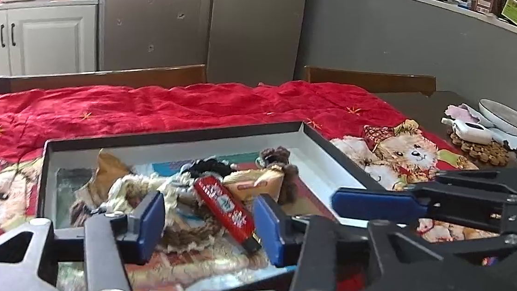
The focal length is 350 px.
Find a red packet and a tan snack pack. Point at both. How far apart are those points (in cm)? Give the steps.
Red packet: pixel (224, 206), depth ≈ 28.6 cm
Tan snack pack: pixel (254, 181), depth ≈ 30.9 cm
Gap in the image plane ≈ 3.3 cm
Depth gap = 30.9 - 28.6 = 2.3 cm
Total distance = √(gap in the image plane² + depth gap²) = √(3.3² + 2.3²) = 4.0 cm
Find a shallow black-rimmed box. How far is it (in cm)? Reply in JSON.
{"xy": [171, 136], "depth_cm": 38.5}
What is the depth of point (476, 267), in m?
0.057
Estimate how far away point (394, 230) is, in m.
0.087
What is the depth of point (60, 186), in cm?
31.7
